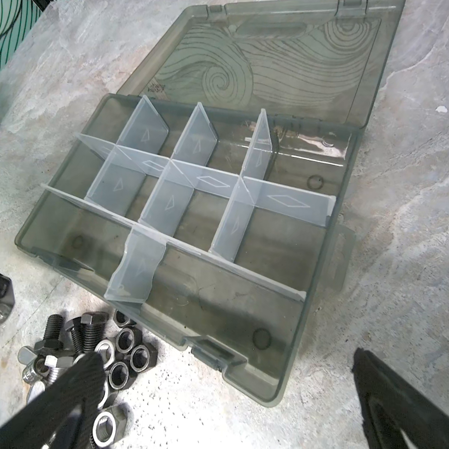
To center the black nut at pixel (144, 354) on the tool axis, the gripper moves 7.2 centimeters to the left and 12.0 centimeters down.
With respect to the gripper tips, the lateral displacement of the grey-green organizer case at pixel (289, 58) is 8.2 centimeters to the right.
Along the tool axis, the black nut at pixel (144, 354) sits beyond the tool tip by 9.5 centimeters.
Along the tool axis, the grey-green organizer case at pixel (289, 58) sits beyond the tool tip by 29.8 centimeters.
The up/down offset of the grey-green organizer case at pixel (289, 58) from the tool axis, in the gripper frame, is 11.4 centimeters up.
